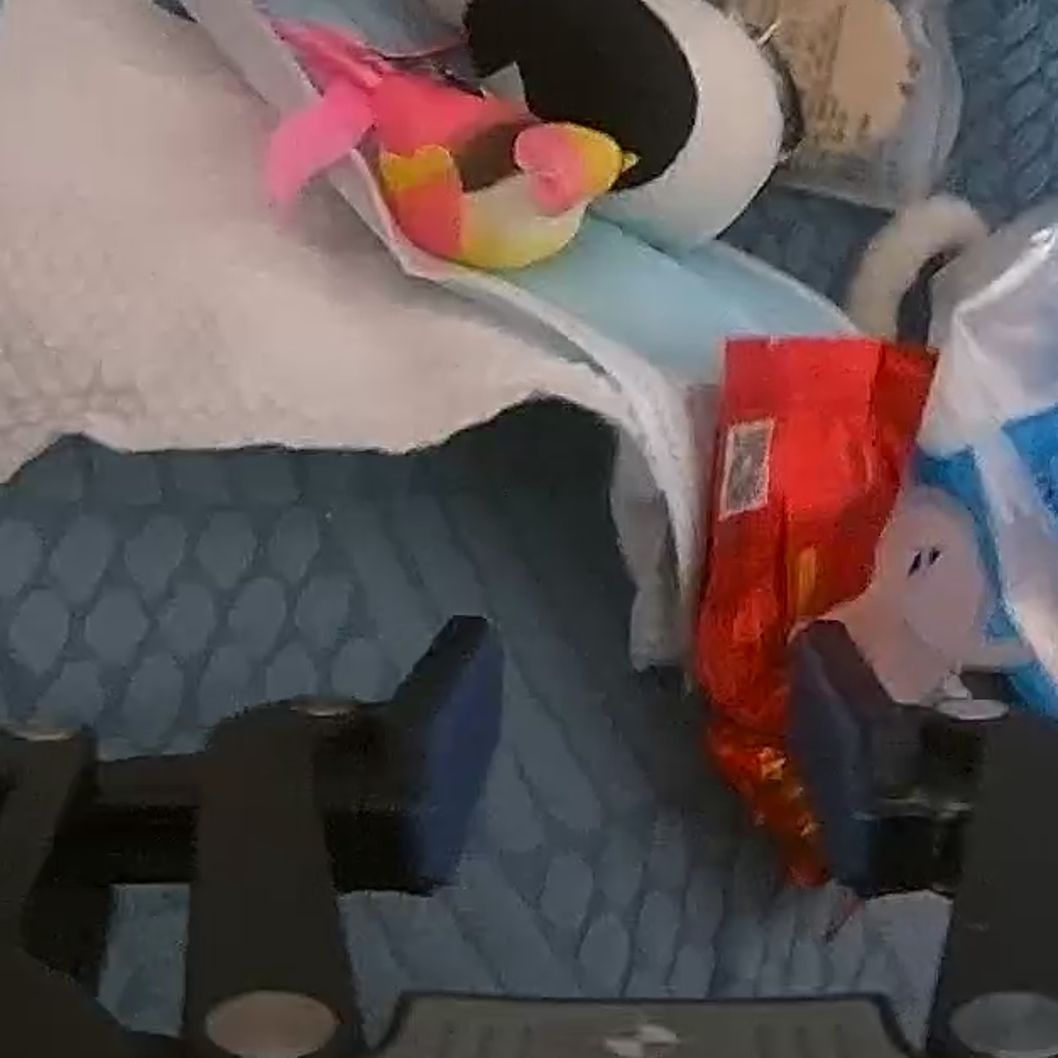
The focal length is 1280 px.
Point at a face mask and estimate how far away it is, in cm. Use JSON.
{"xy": [632, 293], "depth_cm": 21.9}
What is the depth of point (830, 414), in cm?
21.2
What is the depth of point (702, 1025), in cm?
6.0
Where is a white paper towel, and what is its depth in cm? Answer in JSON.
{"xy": [109, 274], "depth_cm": 17.8}
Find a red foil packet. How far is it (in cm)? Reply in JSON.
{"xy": [785, 512], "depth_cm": 20.4}
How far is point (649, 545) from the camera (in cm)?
20.1
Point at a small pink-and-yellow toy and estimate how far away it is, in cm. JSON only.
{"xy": [480, 173], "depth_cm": 19.7}
